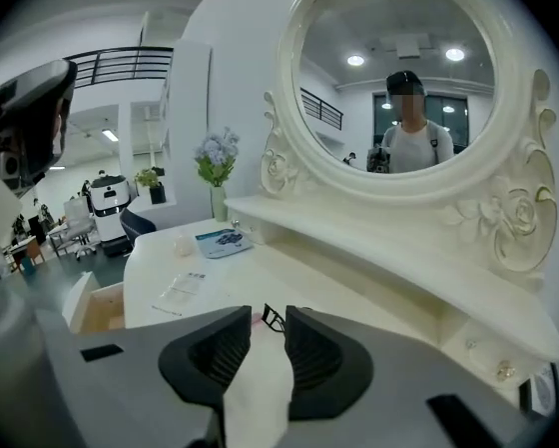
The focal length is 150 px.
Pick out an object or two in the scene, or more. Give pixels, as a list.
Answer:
- black cord (272, 319)

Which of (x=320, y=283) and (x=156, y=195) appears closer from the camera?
(x=320, y=283)

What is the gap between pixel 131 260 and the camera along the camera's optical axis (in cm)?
26.1

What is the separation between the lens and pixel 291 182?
390 mm

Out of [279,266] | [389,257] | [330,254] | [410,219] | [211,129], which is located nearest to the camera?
[389,257]

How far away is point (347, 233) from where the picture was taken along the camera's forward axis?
8.70 inches

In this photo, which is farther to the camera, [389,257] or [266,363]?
[389,257]

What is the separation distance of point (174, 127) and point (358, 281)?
3.708 ft

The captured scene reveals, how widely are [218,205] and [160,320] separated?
41.4cm

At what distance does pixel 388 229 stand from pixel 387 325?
0.15 meters

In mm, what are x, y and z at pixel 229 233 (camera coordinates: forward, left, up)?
(414, 143, -26)

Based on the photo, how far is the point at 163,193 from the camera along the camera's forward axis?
0.89 m

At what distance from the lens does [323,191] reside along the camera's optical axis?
0.33 m

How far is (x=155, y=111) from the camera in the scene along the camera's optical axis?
2.08m

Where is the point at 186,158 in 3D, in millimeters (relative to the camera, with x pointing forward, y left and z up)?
(813, 577, 417)

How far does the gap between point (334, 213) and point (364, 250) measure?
146 mm

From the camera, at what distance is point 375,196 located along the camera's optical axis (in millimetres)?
237

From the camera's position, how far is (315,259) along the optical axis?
317 millimetres
